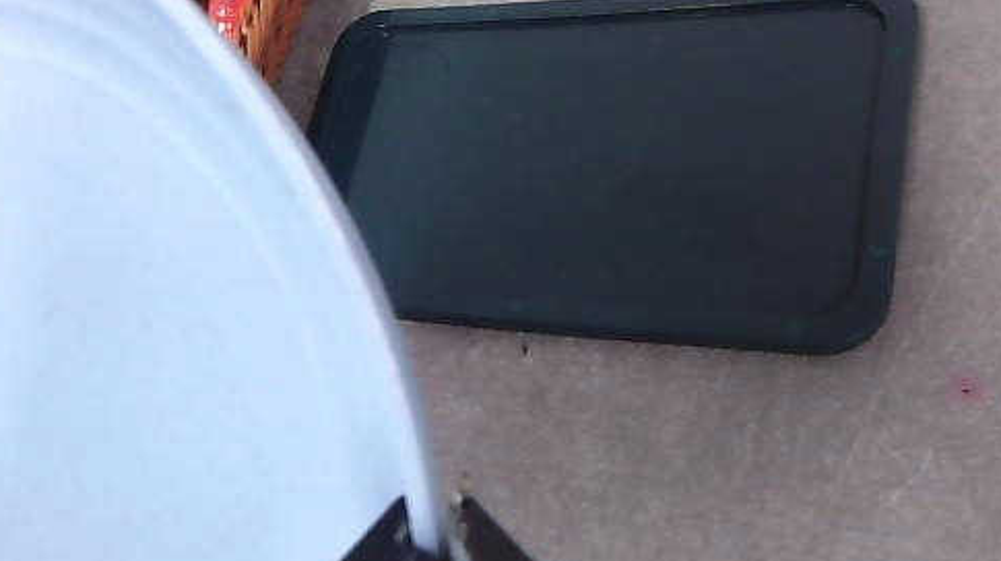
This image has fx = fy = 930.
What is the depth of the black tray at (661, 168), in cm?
42.3
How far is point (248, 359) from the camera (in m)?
0.152
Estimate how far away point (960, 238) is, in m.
0.342
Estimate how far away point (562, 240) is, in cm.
39.9
